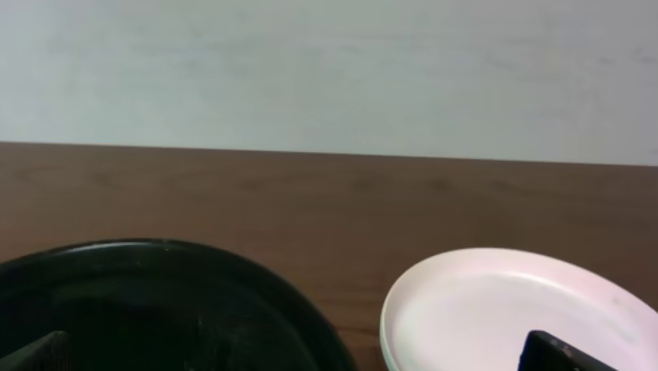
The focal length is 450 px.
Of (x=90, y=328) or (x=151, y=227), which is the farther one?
(x=151, y=227)

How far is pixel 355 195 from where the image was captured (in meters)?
0.52

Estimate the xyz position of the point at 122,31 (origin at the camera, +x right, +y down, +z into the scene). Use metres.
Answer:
(-0.269, -0.201, 0.570)

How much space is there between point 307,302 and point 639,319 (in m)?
0.23

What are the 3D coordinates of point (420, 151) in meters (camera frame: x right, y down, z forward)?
(0.122, -0.045, 0.618)

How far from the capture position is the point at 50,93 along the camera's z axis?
615mm

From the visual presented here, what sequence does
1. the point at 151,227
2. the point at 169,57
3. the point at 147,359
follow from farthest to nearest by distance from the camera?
the point at 169,57
the point at 151,227
the point at 147,359

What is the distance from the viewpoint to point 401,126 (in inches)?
23.77

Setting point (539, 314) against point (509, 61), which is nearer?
point (539, 314)

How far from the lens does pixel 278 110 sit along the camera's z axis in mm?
604

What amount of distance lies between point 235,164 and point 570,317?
412 mm

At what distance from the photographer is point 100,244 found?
38.1 centimetres

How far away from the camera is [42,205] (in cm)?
48.8

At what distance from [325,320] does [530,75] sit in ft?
1.35

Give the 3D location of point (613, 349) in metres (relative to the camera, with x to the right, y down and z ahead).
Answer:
(0.191, 0.111, 0.312)

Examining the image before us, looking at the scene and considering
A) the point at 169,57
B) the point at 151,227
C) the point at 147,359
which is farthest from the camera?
the point at 169,57

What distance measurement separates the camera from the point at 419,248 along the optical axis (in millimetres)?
432

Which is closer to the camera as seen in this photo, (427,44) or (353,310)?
(353,310)

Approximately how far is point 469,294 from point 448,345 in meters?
0.05

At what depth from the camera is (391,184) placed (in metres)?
0.55

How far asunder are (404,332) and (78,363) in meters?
0.23

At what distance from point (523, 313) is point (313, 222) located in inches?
8.39

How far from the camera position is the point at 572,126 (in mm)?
590
